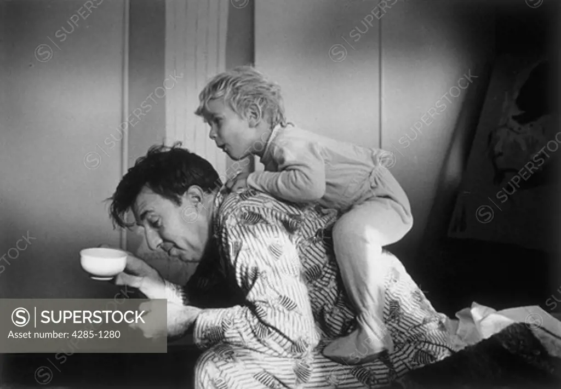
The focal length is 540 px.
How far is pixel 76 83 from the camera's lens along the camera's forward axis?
226 centimetres

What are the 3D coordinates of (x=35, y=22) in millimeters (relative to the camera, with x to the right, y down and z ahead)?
(-1044, -735, 2289)

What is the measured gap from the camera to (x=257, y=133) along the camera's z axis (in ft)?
7.07

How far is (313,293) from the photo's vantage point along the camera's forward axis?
6.85 ft

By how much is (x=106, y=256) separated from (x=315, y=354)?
0.94m

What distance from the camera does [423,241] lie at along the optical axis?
2.23 m

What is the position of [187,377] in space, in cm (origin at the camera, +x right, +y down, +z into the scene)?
(-38, 75, 219)

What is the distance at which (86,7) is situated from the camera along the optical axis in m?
2.29

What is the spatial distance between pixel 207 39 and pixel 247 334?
47.8 inches

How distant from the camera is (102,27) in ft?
7.46

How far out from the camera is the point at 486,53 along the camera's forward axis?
7.55 feet

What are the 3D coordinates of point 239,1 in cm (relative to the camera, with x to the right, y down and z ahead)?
(-17, -82, 227)

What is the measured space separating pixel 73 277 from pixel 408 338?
139 cm

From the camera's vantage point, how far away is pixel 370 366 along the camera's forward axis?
210 centimetres

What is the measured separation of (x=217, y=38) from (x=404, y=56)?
802 mm

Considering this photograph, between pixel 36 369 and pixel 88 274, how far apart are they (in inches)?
18.8

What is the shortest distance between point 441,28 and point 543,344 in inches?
55.1

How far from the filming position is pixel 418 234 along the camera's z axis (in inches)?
87.8
